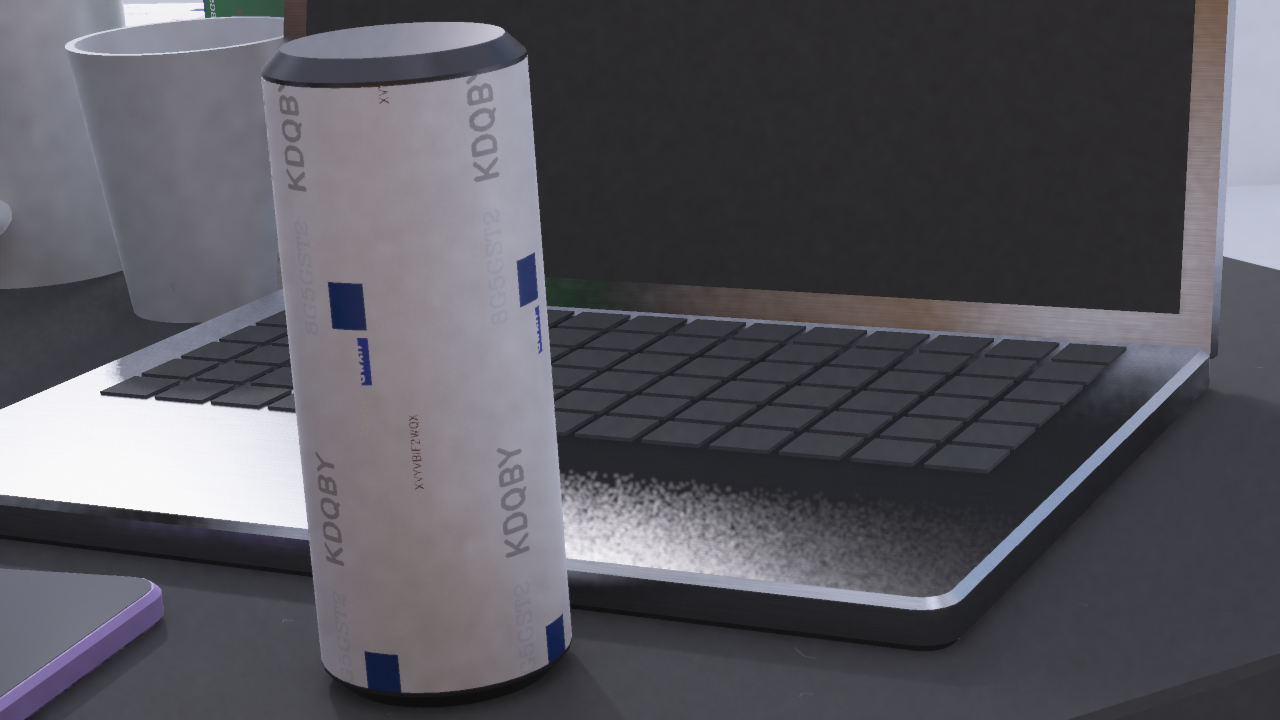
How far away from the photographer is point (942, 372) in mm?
710

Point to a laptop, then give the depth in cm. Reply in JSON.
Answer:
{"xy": [764, 309], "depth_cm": 77.9}

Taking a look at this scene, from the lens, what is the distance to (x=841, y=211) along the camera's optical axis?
0.765 m

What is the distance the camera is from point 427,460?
1.722 feet

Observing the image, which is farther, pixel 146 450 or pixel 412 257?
pixel 146 450

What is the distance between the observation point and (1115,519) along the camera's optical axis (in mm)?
627

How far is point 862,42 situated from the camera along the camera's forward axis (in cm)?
76.0

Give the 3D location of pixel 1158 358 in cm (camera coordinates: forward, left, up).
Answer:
(71.3, -13.9, 0.0)

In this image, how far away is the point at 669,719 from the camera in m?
0.530

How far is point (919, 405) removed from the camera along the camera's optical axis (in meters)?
0.682

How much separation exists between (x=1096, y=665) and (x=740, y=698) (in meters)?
0.073

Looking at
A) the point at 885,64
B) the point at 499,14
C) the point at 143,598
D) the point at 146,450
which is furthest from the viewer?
the point at 499,14

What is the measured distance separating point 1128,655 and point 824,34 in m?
0.272

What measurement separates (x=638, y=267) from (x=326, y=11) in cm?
13.7

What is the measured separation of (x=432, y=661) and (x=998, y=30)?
293 mm

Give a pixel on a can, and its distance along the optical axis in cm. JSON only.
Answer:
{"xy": [420, 358], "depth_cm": 51.9}

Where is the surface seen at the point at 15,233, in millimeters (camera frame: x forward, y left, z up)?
(929, 219, 44)

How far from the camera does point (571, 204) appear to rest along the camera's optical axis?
80.6 cm

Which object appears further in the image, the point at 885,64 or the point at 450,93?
the point at 885,64
